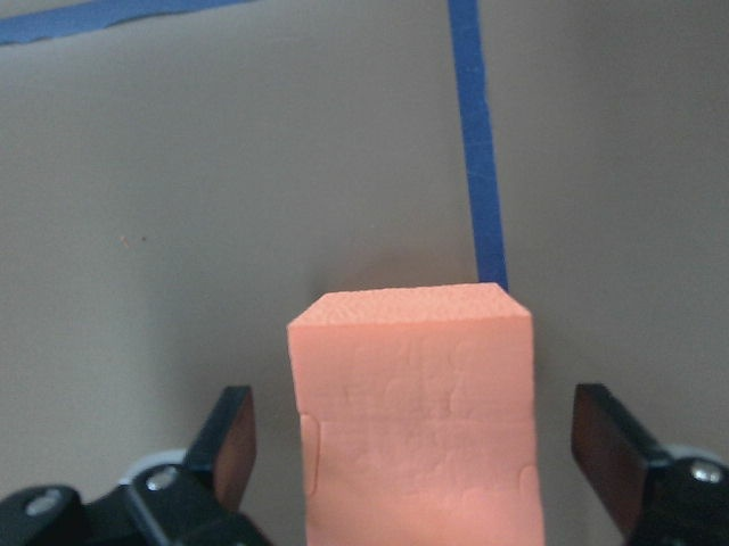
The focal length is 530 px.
1. To point directly at the block at (x=414, y=378), which way does the arm need to shift in the wrist camera view, upward or downward?
Up
